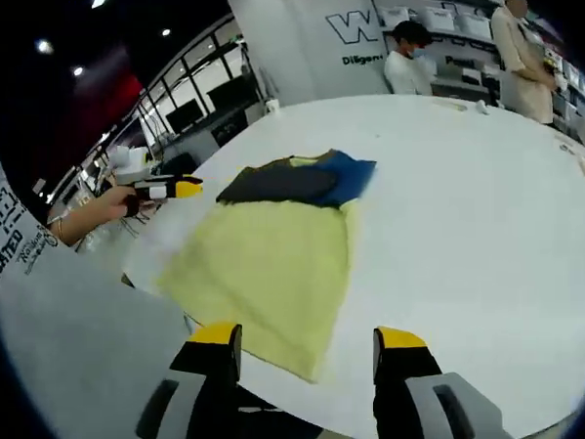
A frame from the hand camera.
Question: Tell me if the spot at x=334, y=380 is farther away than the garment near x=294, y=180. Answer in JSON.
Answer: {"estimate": false}

